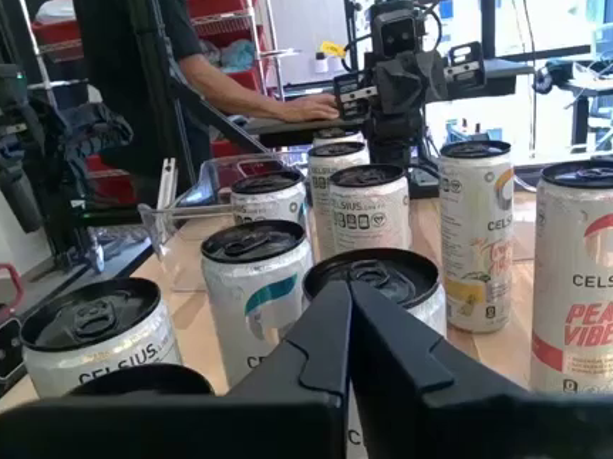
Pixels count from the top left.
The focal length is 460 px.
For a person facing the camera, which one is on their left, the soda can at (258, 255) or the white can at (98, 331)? the soda can
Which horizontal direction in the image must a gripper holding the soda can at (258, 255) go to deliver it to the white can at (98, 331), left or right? left
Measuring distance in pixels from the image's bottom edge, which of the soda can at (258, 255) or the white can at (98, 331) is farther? the soda can
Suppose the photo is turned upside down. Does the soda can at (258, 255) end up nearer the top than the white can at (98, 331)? no
